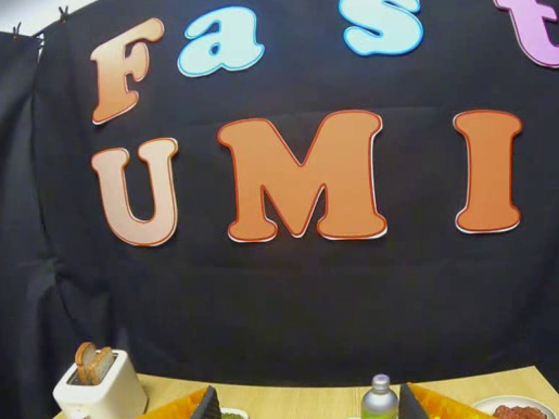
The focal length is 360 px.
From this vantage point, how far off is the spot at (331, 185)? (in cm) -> The depth is 73.2 cm.
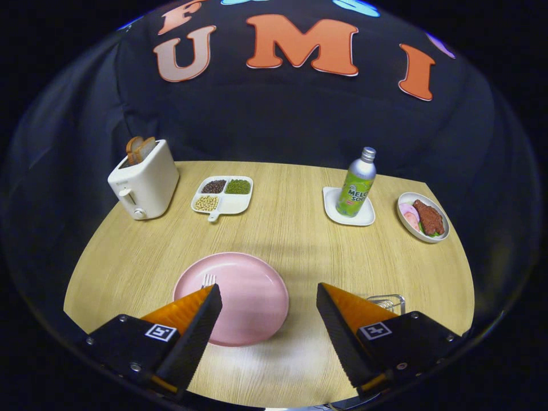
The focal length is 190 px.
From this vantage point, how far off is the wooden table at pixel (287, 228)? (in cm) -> The depth is 41.4 cm.
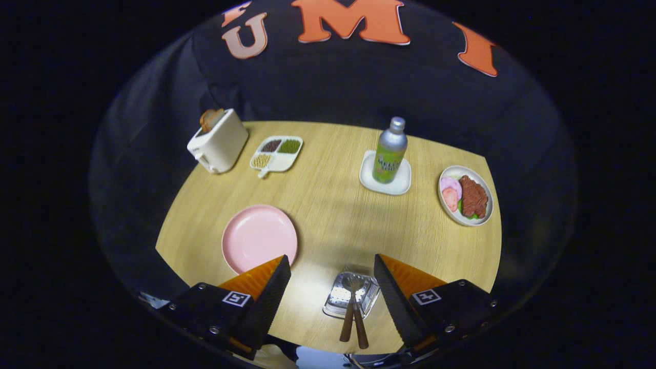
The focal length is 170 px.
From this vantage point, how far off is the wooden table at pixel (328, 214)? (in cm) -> The depth is 38.6 cm.
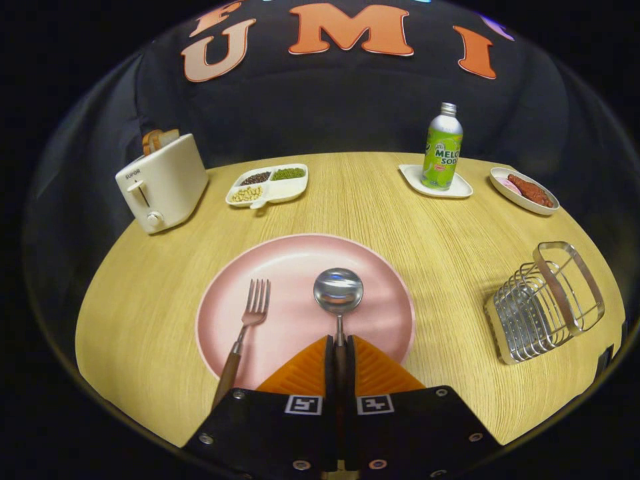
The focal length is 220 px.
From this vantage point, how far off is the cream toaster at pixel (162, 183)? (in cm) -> The depth is 28.6 cm.
